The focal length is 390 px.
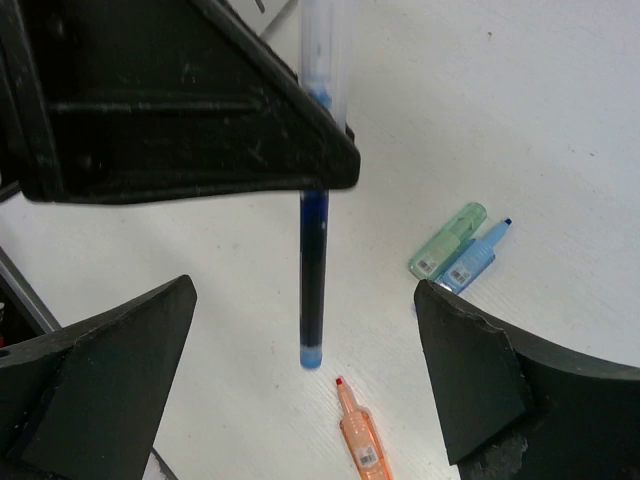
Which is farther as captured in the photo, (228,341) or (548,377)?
(228,341)

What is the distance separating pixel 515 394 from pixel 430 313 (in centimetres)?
5.8

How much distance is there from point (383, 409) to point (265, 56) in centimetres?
32.2

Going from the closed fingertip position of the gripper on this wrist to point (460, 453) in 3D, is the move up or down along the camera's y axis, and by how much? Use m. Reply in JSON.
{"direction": "down", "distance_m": 0.039}

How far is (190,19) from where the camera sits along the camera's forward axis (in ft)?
0.31

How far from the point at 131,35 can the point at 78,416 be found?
0.288 feet

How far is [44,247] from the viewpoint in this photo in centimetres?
46.1

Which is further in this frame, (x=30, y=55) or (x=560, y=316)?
(x=560, y=316)

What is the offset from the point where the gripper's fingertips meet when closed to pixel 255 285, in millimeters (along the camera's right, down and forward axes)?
(-59, 23, 244)

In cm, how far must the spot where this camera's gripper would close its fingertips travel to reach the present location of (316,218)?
3.2

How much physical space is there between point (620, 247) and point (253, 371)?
34.5cm

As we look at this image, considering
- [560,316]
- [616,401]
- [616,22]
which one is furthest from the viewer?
[616,22]

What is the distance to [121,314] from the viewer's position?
4.07 inches

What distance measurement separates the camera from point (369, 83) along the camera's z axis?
403mm

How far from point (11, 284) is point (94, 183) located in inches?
18.61

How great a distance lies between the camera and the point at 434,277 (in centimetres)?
34.9

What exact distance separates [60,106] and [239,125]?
0.138 feet

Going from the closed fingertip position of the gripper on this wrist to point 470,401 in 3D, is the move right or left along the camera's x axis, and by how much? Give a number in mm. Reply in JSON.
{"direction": "right", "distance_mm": 44}

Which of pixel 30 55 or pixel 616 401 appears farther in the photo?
pixel 30 55

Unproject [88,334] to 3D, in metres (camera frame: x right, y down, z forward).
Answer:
(-0.053, 0.020, 0.089)

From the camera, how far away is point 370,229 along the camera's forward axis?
37.8 centimetres

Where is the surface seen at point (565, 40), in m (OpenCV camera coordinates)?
(0.232, -0.194, 0.366)

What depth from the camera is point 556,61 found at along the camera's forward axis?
365mm

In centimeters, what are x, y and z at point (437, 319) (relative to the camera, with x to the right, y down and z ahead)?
(3.7, 2.3, 12.4)

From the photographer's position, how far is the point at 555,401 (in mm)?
62

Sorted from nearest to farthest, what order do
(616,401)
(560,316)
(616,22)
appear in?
(616,401) → (560,316) → (616,22)

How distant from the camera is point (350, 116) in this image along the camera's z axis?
0.40 metres
